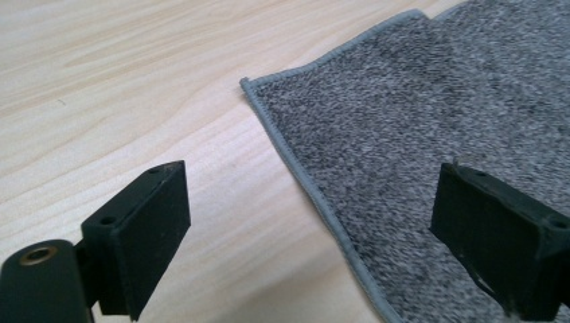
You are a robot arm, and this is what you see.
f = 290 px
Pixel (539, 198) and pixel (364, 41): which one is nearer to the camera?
pixel (539, 198)
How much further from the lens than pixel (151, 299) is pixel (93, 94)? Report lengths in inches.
1.7
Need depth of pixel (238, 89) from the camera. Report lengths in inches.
6.8
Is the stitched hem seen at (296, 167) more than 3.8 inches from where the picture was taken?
Yep.
